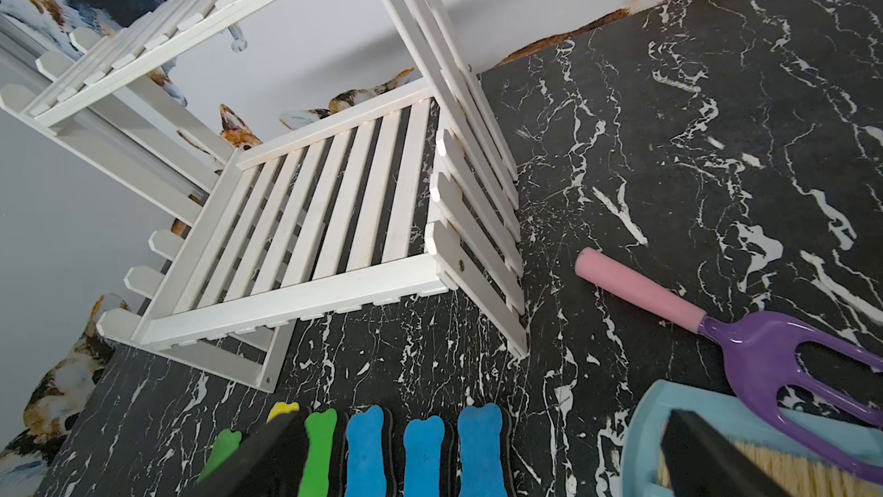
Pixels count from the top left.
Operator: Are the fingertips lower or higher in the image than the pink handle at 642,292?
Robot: Lower.
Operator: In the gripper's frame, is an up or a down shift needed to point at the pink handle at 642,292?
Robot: Down.
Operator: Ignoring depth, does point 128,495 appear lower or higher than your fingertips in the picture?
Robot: Lower.
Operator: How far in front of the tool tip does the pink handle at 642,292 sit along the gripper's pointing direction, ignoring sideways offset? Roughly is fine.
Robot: 7 in.
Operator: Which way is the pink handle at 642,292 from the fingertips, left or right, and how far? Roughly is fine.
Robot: 5 in to the right.
